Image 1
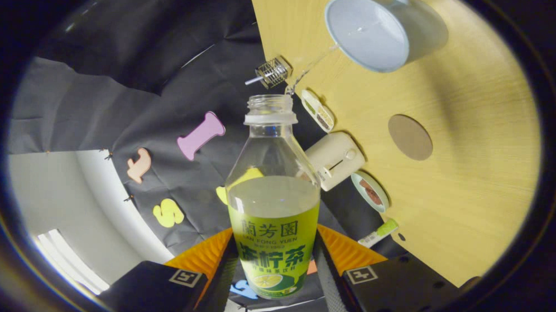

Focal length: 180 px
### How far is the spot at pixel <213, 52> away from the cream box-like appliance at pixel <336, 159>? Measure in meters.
0.920 m

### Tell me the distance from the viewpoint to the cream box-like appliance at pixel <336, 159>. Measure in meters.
0.448 m

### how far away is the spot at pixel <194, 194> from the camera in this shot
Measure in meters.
0.908 m

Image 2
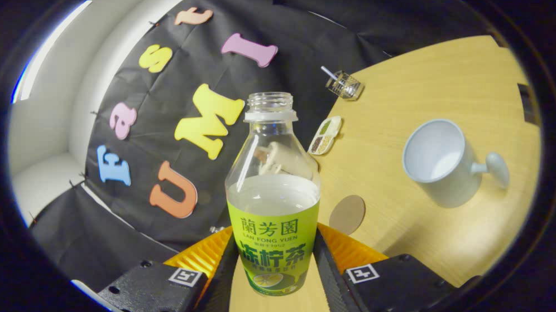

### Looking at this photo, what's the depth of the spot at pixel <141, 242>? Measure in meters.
0.703 m

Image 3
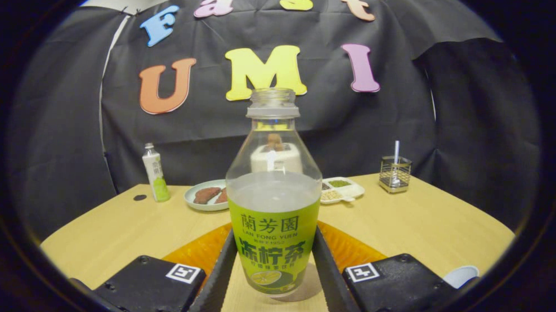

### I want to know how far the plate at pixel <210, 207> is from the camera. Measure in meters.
0.422 m

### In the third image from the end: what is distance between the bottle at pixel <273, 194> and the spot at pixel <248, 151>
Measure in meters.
0.034 m

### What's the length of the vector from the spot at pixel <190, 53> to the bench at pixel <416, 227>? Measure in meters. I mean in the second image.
1.150 m

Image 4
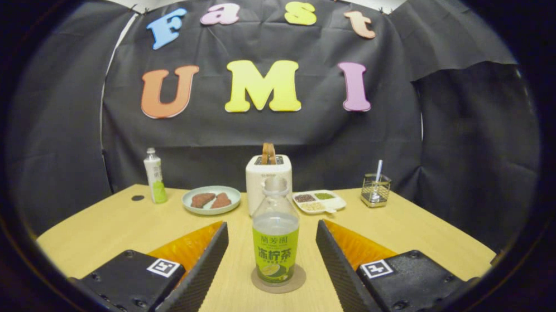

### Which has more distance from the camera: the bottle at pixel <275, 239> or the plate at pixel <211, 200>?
the plate

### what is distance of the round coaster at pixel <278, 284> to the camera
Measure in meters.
0.219 m

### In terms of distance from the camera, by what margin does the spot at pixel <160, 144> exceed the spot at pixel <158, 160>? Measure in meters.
0.188 m

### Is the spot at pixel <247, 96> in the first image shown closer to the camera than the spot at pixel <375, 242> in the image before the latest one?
no

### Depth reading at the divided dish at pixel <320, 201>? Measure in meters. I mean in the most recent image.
0.547 m

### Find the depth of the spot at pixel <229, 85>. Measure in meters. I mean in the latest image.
0.724 m

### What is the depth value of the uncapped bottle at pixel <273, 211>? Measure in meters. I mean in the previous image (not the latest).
0.093 m

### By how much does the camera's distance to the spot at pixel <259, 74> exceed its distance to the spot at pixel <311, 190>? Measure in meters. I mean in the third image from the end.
0.658 m

